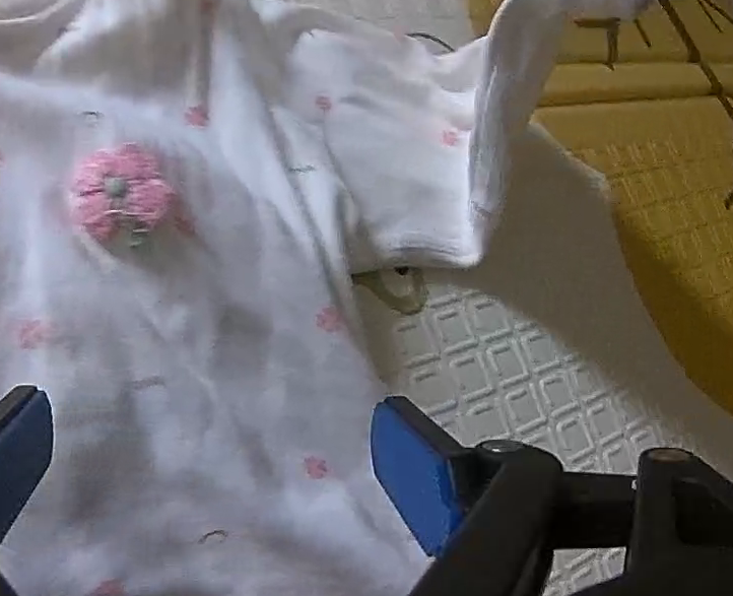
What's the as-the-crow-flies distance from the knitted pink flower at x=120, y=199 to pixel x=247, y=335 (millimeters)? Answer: approximately 51 millimeters
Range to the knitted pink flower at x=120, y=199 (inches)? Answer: approximately 7.7 inches
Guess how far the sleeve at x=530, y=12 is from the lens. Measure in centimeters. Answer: approximately 19.4 centimeters
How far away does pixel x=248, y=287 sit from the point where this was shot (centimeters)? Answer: approximately 21.1 centimeters
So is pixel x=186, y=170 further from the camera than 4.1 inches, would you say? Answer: yes
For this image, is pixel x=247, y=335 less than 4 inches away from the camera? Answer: no
